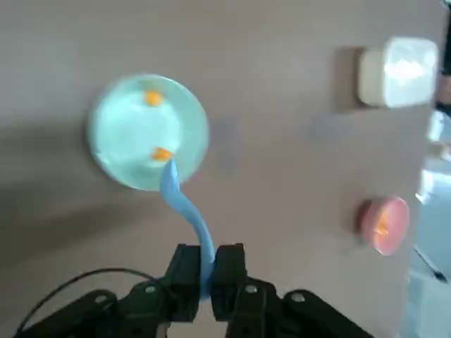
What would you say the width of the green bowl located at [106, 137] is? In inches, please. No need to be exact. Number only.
5
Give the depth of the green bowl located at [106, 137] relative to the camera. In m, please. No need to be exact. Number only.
0.28
